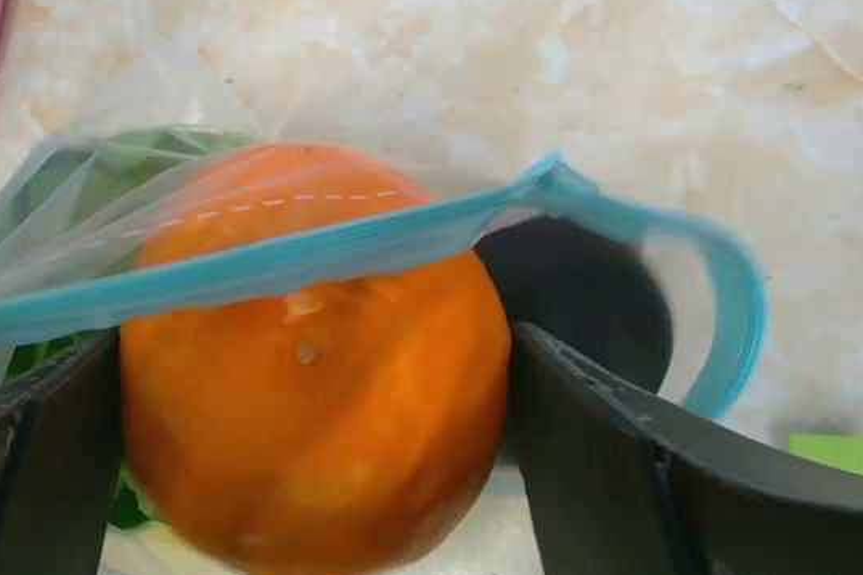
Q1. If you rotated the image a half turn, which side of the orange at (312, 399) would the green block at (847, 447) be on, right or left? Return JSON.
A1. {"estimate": "left"}

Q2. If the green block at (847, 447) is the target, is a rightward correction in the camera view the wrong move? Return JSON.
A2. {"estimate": "no"}

